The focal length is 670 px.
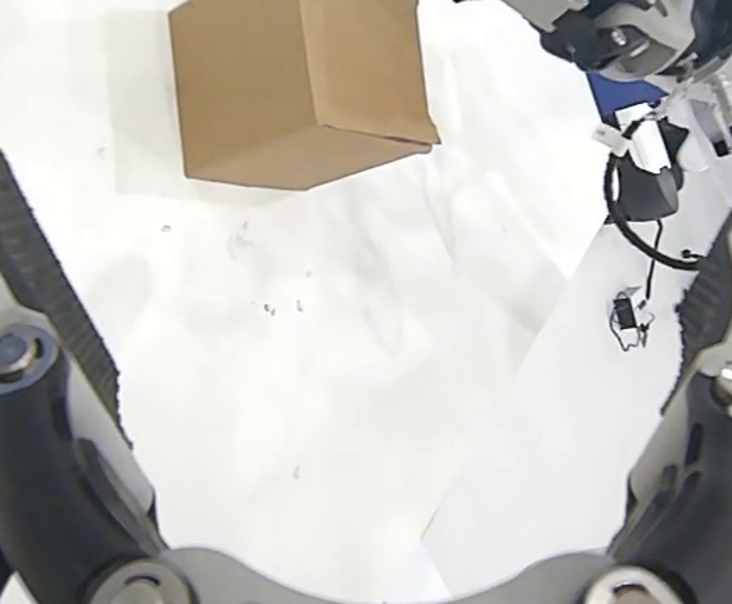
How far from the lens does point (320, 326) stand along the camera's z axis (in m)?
0.348

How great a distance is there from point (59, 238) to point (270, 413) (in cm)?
12.3

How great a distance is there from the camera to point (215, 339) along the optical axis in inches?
11.57

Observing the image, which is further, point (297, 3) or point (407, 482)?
point (407, 482)

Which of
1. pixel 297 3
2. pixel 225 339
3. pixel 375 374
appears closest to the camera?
pixel 297 3

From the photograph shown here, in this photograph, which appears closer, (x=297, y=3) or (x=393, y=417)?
(x=297, y=3)

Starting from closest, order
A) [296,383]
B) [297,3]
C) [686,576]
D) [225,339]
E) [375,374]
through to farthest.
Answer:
[686,576]
[297,3]
[225,339]
[296,383]
[375,374]

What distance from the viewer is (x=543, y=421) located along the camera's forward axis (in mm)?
2308

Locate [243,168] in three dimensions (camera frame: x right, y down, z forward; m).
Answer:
(-0.054, -0.058, 0.288)

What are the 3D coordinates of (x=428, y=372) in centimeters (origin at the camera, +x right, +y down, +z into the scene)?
(3.8, 4.2, 42.0)

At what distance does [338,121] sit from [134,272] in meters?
0.100

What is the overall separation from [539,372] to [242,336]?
213.0 centimetres

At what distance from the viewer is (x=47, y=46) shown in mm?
242

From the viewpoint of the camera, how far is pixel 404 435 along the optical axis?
391 millimetres

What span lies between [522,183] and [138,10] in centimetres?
38.8

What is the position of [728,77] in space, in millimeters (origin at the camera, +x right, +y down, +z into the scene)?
(191, -116, 327)

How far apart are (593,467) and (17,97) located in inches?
103.42

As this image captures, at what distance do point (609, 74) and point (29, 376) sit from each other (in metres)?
0.290

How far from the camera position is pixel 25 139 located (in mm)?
234

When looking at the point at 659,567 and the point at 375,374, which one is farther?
the point at 375,374

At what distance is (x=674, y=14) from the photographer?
0.281 meters

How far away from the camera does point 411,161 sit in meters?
0.440

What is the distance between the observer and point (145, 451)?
262 mm
